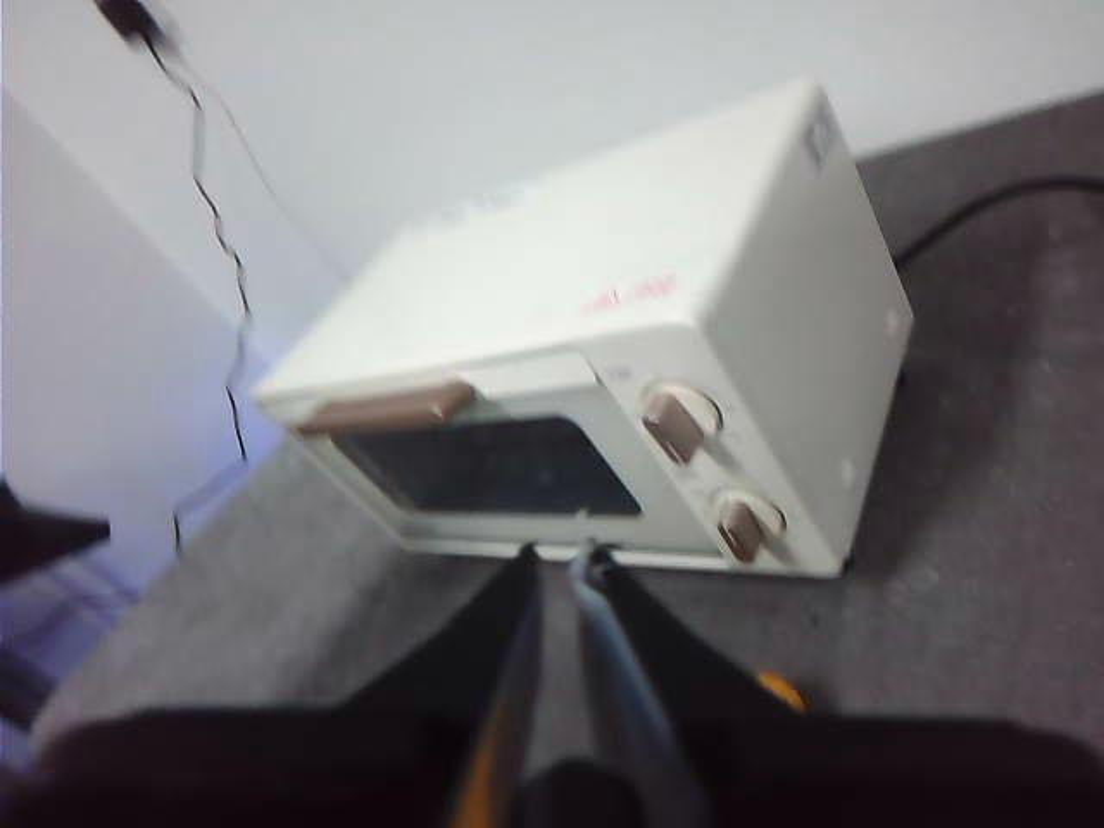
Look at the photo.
Next: overall length of the oven seen at (604,345).

39.8 centimetres

